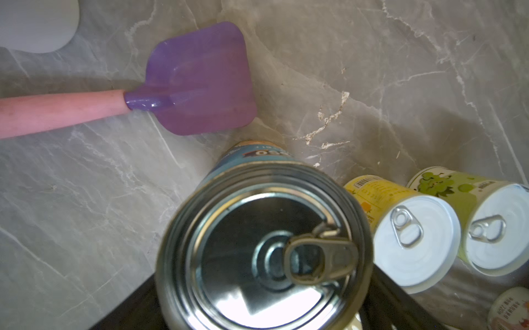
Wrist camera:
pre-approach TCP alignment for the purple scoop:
5.7 cm left and 6.6 cm up
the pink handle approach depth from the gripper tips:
7.2 cm
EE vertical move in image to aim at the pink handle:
Up
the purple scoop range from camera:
15.1 cm
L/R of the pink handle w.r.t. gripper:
Left
